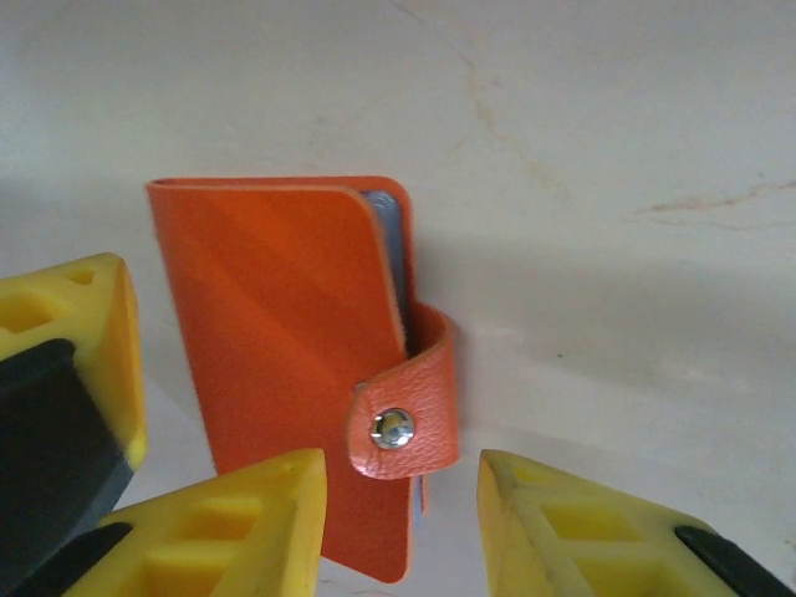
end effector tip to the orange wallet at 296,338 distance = 4.3 centimetres
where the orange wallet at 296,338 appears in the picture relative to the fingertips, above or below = above
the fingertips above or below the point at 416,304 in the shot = below
